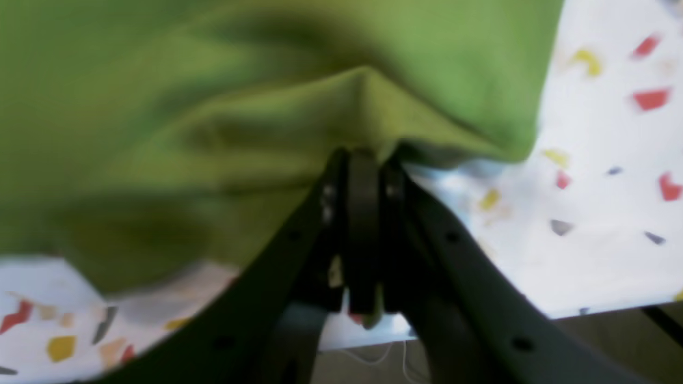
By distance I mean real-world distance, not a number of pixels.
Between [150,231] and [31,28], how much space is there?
7.1cm

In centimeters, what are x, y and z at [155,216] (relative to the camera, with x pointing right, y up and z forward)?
(-6.4, -0.9, 13.6)

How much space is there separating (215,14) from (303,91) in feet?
0.113

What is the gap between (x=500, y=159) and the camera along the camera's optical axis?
133mm

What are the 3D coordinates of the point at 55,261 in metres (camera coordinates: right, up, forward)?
(-0.117, -0.029, 0.161)

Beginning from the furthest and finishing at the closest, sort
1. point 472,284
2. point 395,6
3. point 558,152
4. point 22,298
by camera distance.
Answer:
point 22,298, point 558,152, point 395,6, point 472,284

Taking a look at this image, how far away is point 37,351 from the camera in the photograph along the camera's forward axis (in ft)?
0.556

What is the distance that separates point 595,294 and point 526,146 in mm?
71

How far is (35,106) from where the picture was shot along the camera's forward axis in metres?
0.128

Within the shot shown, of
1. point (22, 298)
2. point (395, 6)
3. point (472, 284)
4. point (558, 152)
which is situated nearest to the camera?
point (472, 284)

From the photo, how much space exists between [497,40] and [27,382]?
0.235 m

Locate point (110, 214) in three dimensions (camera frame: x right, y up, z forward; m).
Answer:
(-0.079, -0.008, 0.136)

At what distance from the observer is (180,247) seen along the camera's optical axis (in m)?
0.142

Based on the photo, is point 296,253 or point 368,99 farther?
point 368,99

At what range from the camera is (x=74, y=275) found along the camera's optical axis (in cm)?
16.3

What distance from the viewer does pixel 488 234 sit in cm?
14.6

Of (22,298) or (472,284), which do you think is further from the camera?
(22,298)

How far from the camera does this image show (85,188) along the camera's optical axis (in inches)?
5.20

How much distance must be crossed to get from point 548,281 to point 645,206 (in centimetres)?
4.8

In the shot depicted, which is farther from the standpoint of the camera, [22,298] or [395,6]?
[22,298]

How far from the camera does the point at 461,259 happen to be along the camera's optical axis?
0.073 m

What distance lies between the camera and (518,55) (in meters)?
0.116

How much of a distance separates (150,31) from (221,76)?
0.024m
